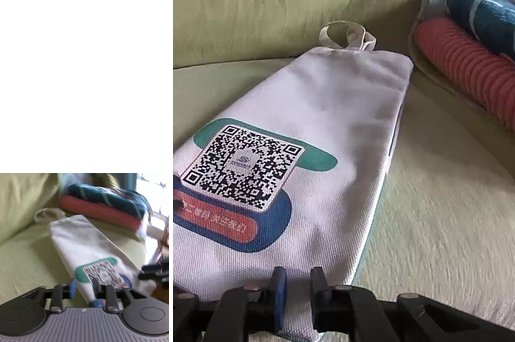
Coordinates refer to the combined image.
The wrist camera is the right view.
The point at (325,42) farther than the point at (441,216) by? by 12.7 in
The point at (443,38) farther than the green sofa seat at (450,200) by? by 10.8 in
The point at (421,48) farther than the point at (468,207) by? by 13.1 in
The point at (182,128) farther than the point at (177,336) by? by 9.2 in
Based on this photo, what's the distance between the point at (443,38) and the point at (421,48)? It comes to 2.6 in.
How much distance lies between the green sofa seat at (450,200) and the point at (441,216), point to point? Around 1.1 in, point to point.
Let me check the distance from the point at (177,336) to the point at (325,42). Approximately 22.7 in.
